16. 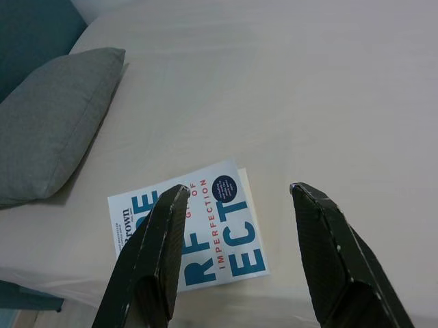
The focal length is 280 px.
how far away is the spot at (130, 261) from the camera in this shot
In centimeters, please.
7.0
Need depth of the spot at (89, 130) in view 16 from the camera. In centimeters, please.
54.8
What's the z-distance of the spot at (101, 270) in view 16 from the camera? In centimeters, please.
40.8
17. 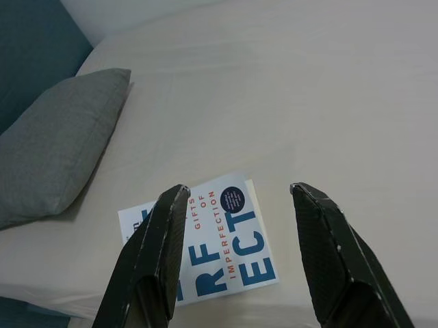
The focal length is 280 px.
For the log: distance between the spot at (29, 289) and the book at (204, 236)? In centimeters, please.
35.8
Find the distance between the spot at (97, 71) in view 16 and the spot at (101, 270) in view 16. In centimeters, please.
41.6
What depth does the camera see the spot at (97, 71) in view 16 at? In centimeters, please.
59.5
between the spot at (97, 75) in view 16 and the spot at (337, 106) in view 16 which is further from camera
spot at (97, 75) in view 16
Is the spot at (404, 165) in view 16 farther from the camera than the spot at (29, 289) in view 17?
No
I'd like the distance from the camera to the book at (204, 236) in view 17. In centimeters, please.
36.5
